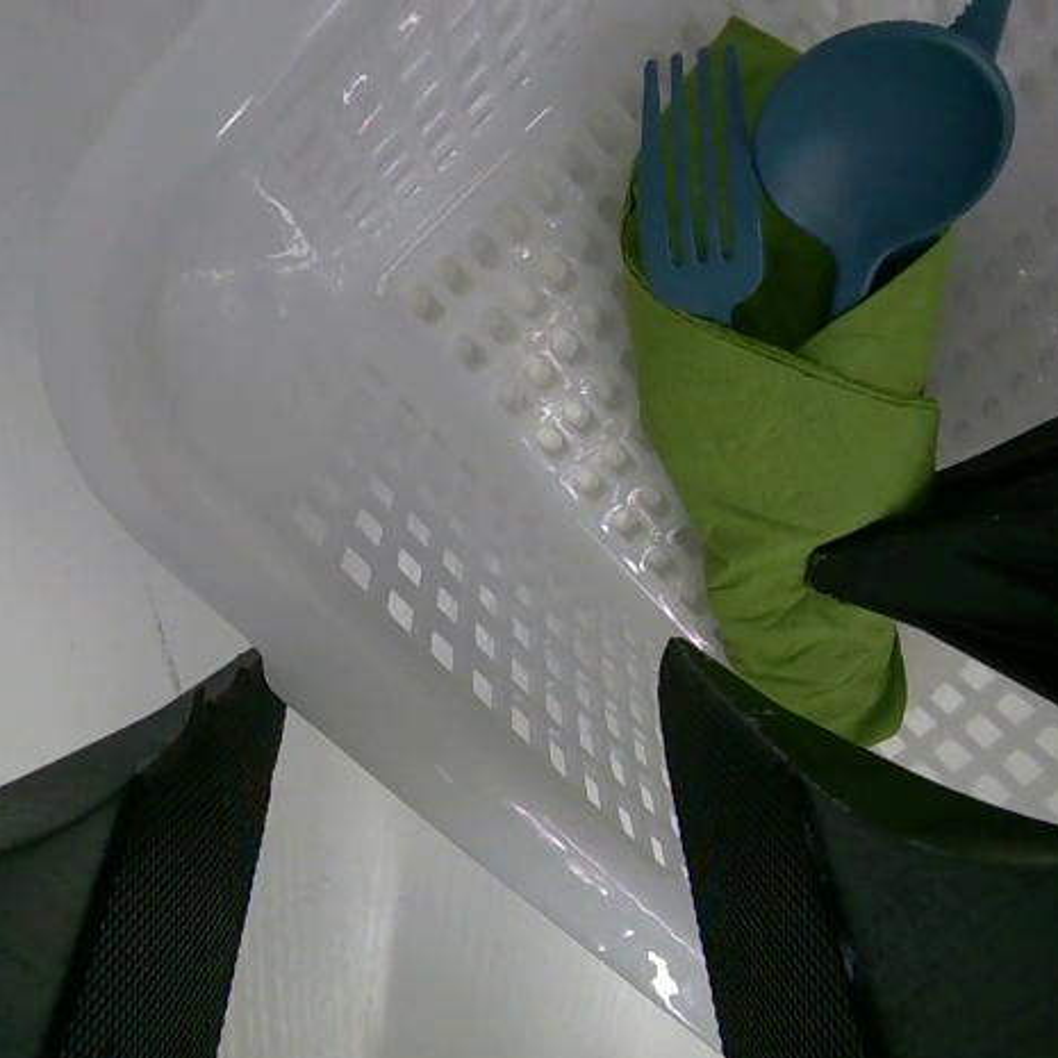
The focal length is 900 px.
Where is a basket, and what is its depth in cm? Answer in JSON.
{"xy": [442, 444], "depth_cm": 20.7}
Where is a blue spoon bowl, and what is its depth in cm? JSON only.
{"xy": [883, 137], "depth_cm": 15.5}
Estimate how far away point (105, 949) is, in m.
0.08
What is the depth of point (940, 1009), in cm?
6.1
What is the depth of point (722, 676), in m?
0.12
